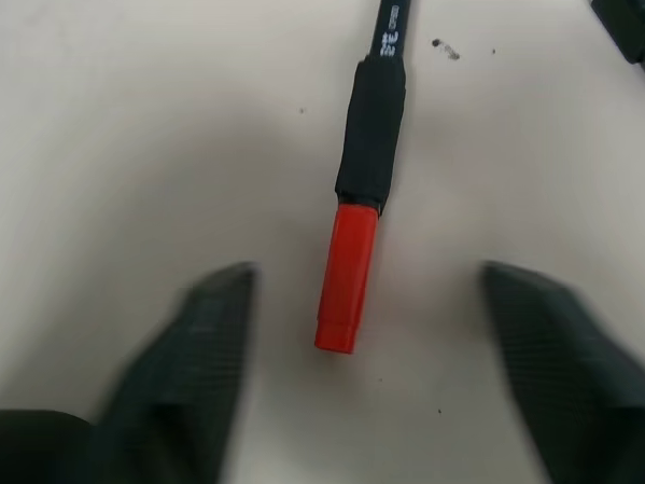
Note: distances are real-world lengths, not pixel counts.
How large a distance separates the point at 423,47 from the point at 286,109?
0.043 m

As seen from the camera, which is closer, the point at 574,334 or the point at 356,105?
the point at 574,334

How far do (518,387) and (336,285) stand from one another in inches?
1.66

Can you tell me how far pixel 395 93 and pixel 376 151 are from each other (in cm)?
1.7

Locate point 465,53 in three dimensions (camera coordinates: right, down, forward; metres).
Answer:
(0.040, -0.053, 0.117)

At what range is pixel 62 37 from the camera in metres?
0.136

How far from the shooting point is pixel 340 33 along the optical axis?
0.123m

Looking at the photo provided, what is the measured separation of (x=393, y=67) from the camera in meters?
0.110

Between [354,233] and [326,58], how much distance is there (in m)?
0.055

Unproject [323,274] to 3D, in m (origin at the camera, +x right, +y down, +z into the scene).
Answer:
(0.000, 0.008, 0.106)

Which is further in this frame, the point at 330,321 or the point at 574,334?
the point at 330,321

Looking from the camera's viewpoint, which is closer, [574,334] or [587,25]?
[574,334]

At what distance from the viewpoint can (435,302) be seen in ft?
0.333

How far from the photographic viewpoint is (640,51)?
0.110 m

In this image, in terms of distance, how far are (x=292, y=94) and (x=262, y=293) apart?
5.6 cm

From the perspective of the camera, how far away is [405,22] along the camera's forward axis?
0.117 metres

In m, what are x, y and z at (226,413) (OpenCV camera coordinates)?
(-0.016, 0.028, 0.071)

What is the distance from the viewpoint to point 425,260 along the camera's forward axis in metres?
0.105

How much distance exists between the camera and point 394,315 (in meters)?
0.102

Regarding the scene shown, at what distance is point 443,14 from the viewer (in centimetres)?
12.1

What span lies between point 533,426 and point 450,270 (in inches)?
1.53
